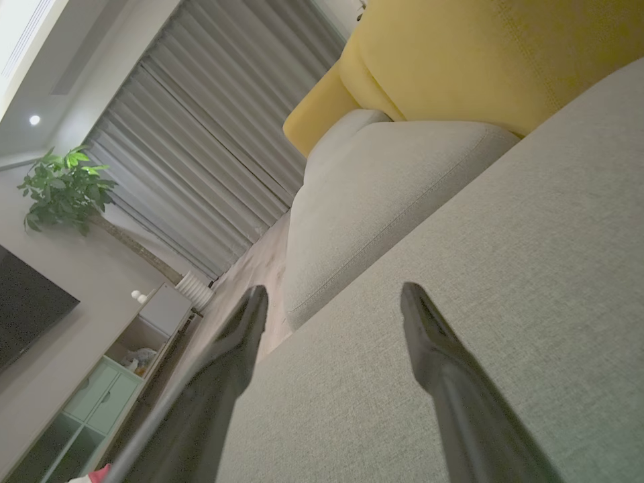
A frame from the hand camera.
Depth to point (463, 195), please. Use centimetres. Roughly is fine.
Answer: 40 centimetres
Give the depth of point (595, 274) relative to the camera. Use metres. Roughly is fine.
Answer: 0.19 metres
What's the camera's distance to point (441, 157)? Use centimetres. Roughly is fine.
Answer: 60 centimetres
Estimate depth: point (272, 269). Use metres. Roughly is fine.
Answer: 2.42 metres
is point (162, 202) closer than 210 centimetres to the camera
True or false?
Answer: False
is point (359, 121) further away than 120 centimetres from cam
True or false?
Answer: True
